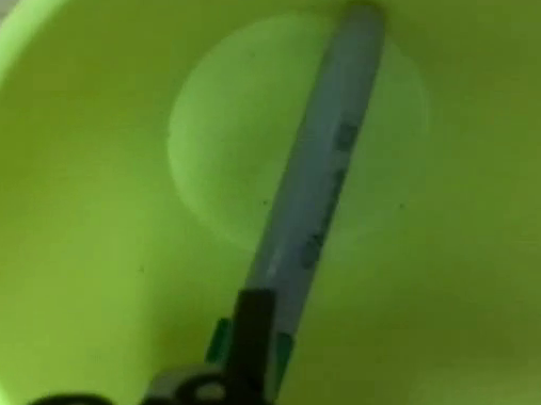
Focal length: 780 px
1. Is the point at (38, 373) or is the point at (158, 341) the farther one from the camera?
point at (158, 341)
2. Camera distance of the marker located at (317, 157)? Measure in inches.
7.3
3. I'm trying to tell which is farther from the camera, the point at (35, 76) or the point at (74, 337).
point at (74, 337)
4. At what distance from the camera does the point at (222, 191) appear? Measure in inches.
9.3
